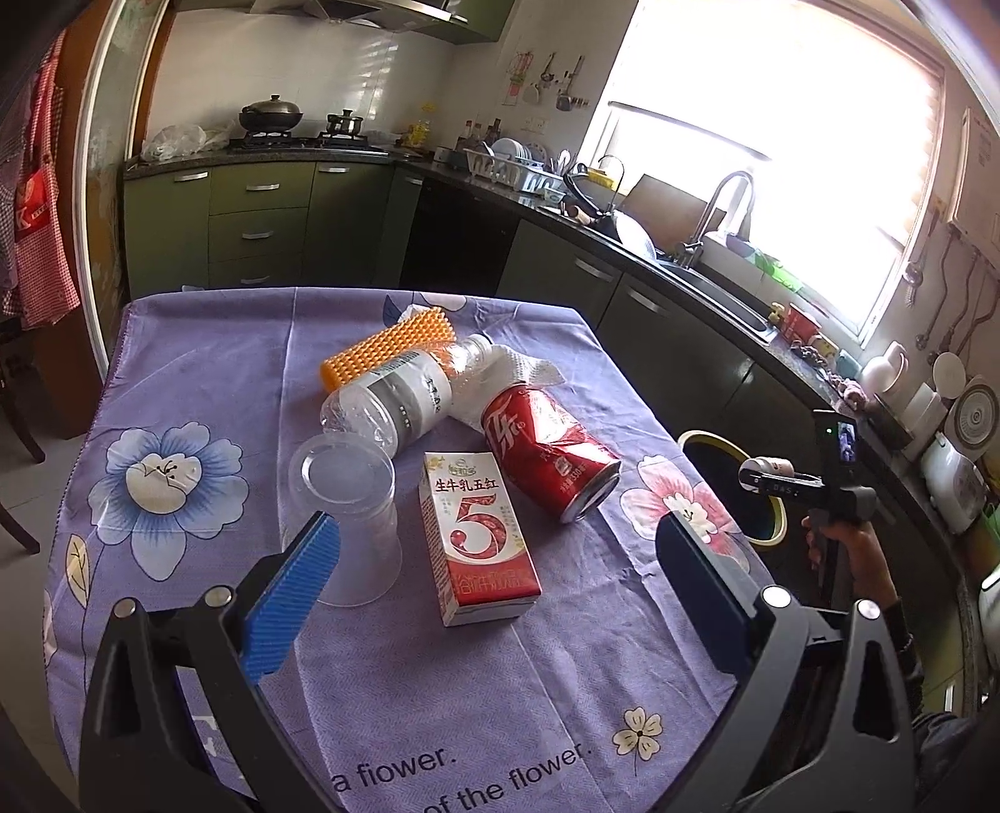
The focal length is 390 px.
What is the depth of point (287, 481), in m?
0.247
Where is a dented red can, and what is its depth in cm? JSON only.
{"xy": [550, 451], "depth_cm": 28.0}
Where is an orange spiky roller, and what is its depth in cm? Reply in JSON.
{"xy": [388, 341], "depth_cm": 34.7}
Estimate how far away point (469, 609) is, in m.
0.194
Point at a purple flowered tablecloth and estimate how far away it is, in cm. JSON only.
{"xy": [207, 376], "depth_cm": 29.2}
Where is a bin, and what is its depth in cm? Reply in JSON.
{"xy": [772, 532], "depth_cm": 46.5}
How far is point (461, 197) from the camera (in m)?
1.305
